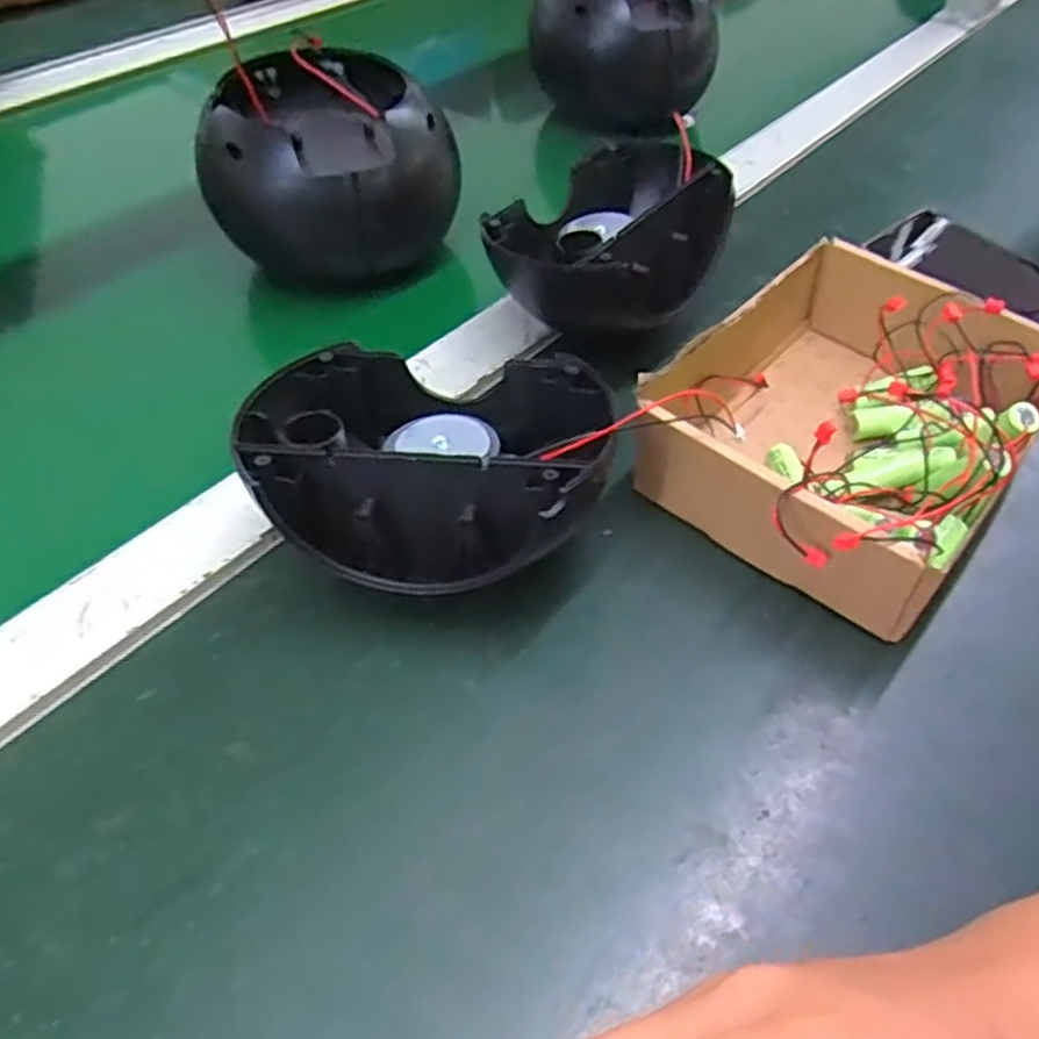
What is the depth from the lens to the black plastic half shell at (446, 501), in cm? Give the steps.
Edge pixels: (230, 445), (613, 464)
Actual size across the line of sight ≈ 15.0 cm
Size in the image = √((613 − 230)² + (464 − 445)²) = 383 px
Focal length ≈ 830 px
Distance = focal length × actual size ÷ size in the image = 830 × 15.0 ÷ 383 = 32.5 cm
